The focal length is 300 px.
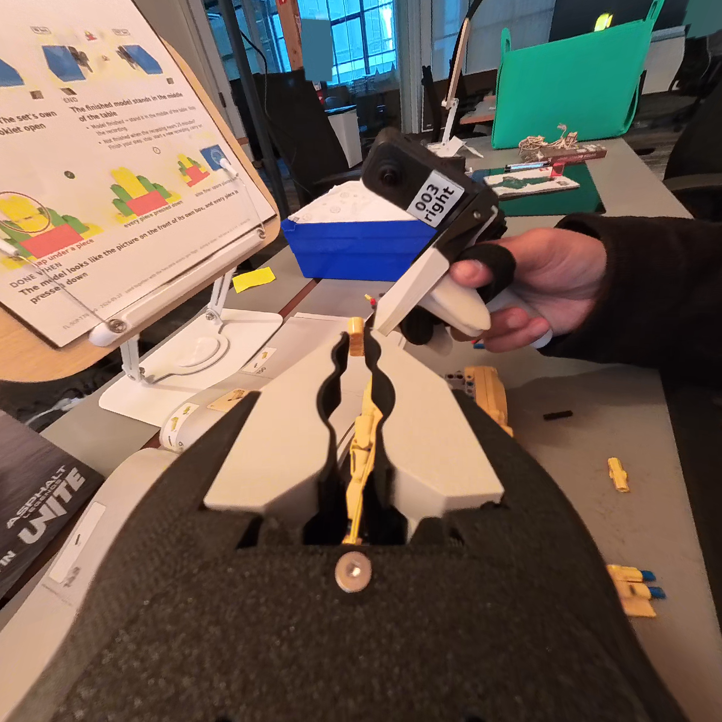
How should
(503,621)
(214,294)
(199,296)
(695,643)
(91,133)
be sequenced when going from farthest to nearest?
1. (199,296)
2. (214,294)
3. (91,133)
4. (695,643)
5. (503,621)

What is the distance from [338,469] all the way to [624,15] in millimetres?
6690

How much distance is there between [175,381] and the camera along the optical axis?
0.394m

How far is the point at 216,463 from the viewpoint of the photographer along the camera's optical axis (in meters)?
0.072

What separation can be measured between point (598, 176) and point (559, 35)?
5796 millimetres

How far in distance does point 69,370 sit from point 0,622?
0.613 ft

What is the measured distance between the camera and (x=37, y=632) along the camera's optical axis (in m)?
0.207

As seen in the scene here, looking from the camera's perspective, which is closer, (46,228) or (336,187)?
(46,228)

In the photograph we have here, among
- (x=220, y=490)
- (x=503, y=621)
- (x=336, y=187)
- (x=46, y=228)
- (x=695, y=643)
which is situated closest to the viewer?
(x=503, y=621)

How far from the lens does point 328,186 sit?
3.534ft

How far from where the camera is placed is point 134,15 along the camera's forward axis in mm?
304

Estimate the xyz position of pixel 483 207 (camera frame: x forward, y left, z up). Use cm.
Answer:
(18.5, -7.5, 9.4)

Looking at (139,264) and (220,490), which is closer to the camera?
(220,490)

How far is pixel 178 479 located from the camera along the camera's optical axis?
0.225 ft

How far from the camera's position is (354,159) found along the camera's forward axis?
4613 mm

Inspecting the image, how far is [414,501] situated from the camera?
68mm

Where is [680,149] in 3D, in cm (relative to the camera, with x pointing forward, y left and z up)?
(93.4, -98.6, 65.1)

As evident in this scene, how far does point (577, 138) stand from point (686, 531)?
4.185ft

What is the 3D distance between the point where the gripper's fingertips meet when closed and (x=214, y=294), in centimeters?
37.1

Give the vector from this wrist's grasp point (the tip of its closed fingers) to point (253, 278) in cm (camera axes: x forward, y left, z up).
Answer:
(45.0, 21.4, 14.9)

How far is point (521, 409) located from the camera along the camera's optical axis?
28.4 centimetres

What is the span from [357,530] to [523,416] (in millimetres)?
186

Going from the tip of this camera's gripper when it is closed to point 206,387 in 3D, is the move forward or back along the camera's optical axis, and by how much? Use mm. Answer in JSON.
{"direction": "forward", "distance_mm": 222}

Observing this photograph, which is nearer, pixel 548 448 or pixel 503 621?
pixel 503 621

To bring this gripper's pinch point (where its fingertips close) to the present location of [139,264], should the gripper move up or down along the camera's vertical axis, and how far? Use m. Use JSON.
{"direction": "up", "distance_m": 0.073}

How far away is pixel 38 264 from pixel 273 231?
23.9 centimetres

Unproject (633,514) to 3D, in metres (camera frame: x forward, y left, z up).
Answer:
(0.208, -0.187, -0.105)
